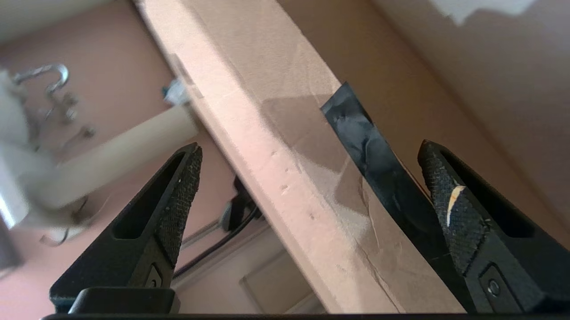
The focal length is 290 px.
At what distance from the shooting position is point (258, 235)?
1410 mm
